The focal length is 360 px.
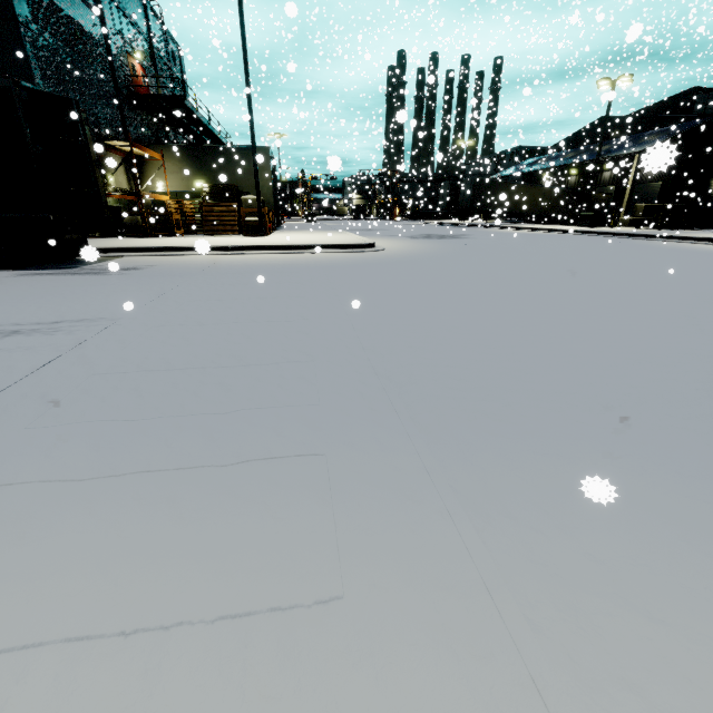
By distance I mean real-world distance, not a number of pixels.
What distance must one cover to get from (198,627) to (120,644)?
0.77ft

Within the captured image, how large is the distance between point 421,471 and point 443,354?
1.79m

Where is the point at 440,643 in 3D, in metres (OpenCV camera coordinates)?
(0.27, 0.91, 1.14)

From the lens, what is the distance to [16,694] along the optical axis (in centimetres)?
101

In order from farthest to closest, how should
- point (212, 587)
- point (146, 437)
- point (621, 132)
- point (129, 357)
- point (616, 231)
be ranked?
point (621, 132)
point (616, 231)
point (129, 357)
point (146, 437)
point (212, 587)

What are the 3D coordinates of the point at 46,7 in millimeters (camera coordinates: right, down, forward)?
(-12708, -14305, 14602)

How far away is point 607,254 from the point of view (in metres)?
12.0

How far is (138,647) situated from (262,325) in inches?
138

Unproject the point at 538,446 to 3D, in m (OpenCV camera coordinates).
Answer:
(1.07, 0.53, 2.09)

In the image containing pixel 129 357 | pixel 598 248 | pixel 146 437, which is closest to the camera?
pixel 146 437

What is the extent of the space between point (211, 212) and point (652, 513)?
2380 cm

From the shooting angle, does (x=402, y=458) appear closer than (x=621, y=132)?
Yes

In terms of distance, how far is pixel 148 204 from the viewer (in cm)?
2239

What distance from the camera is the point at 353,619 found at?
3.91 feet

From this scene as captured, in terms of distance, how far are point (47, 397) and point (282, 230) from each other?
23.5m

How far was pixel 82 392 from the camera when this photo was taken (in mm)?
2734

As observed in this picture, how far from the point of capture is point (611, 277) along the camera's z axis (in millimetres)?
7625

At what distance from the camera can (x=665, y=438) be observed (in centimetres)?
215

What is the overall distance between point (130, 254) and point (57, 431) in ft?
37.7

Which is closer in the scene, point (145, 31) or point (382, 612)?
point (382, 612)

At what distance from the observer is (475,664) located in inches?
42.8

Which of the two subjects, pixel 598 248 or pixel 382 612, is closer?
pixel 382 612

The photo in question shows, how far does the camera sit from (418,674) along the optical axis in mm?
1051
